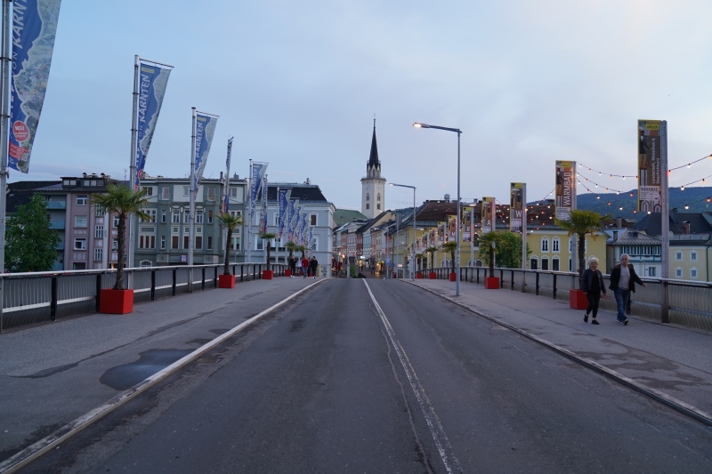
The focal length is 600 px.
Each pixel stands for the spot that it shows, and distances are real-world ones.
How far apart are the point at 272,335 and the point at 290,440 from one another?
716cm

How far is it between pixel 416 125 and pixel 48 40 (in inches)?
729

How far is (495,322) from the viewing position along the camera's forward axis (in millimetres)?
16109

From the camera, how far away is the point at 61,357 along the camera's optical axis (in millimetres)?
9680

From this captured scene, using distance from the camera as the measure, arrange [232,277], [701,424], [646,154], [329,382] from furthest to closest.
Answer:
[232,277], [646,154], [329,382], [701,424]

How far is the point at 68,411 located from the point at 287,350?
457cm

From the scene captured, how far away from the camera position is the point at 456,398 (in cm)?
734

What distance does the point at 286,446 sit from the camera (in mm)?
5469

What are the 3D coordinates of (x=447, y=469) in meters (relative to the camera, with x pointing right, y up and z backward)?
(0.75, -1.90, -4.93)

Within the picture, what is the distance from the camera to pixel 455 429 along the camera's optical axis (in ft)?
19.8

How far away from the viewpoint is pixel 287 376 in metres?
8.51

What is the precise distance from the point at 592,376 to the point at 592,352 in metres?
2.22

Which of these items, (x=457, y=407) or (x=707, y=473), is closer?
(x=707, y=473)

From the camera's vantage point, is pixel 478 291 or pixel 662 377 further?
pixel 478 291

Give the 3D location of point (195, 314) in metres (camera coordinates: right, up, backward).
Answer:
(-4.44, -2.14, -16.64)

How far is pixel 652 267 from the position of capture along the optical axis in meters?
63.5

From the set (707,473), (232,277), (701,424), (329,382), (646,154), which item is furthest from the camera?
(232,277)

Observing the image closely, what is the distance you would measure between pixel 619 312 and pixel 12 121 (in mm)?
15264

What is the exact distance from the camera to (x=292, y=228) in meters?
55.6

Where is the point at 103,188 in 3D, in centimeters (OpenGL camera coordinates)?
(-3127, 596, -7462)

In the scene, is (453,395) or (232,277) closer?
(453,395)

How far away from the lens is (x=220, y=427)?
6.05 meters

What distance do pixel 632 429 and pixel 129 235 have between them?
18.8 meters
